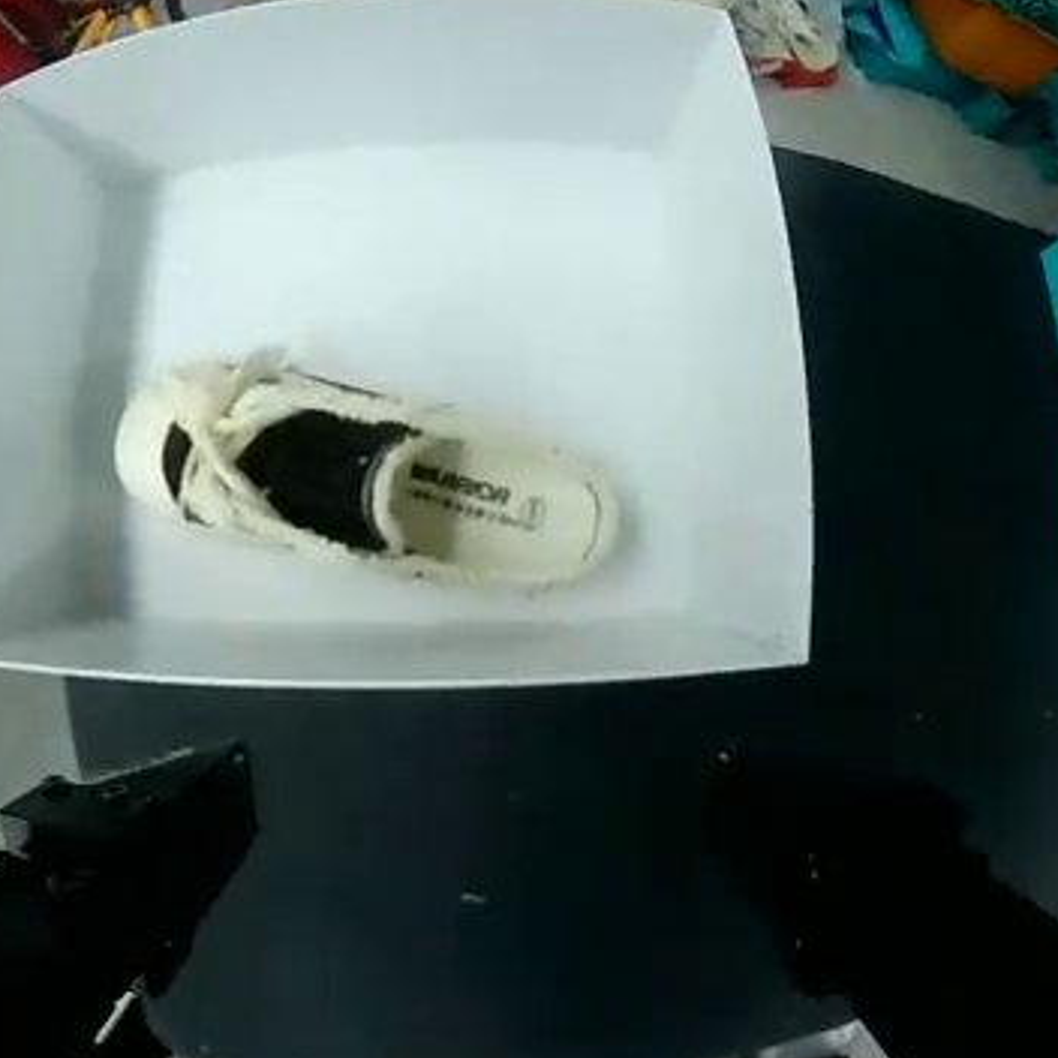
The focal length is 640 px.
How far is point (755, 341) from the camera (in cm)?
23.8
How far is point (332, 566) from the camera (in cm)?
34.3
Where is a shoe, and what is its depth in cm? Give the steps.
Position in the image: (275, 455)
Endpoints: (347, 557), (388, 397)
Size in the image = √((388 - 347)² + (557 - 397)²) = 165 px
Real size ≈ 7.4 cm
Distance = focal length · real size / size in the image = 640 · 7.4 / 165 = 28.7 cm
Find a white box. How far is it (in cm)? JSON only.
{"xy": [491, 199], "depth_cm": 34.1}
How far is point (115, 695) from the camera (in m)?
0.34
